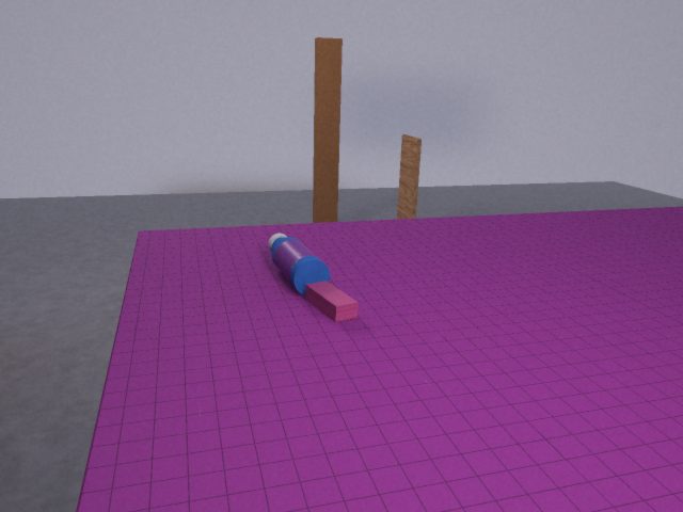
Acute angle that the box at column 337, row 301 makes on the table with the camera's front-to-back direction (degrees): 31
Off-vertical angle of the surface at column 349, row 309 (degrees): 1
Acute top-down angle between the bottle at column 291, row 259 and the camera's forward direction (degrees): 23
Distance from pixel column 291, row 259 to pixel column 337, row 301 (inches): 3.8
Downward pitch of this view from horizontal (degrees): 18
